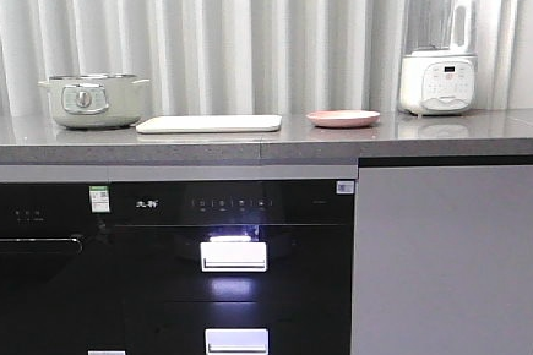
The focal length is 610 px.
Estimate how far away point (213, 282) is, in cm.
153.0
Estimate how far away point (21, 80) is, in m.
2.035
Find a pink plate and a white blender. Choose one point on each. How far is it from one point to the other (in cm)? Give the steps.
Pink plate: at (342, 119), depth ≈ 155.0 cm
White blender: at (440, 58), depth ≈ 170.3 cm
Gap across the image ≈ 35.8 cm
Depth gap = 170.3 − 155.0 = 15.3 cm
Total distance = √(gap across the image² + depth gap²) = √(35.8² + 15.3²) = 38.9 cm
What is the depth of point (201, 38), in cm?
190.4
